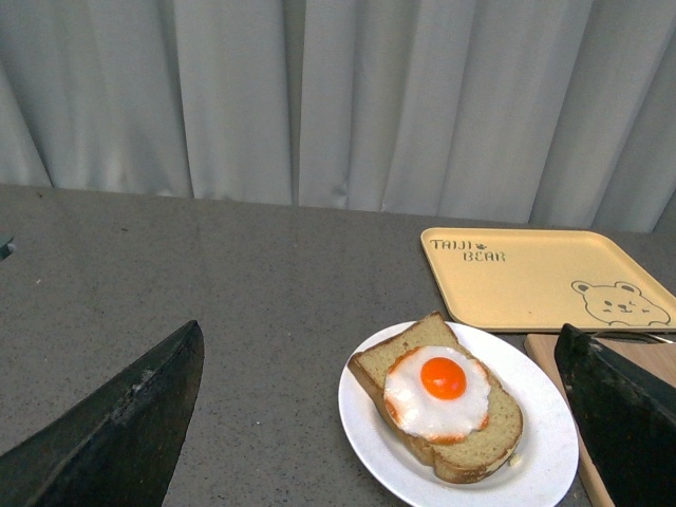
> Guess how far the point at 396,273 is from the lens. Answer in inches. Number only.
23.2
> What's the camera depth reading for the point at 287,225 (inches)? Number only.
27.0
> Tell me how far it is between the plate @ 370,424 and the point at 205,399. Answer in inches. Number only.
6.1
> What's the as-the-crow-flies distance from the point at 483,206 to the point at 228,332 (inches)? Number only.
19.1
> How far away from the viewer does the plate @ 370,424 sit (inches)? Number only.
13.9
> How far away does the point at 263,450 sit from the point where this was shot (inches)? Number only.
13.9
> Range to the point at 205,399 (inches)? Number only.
15.4
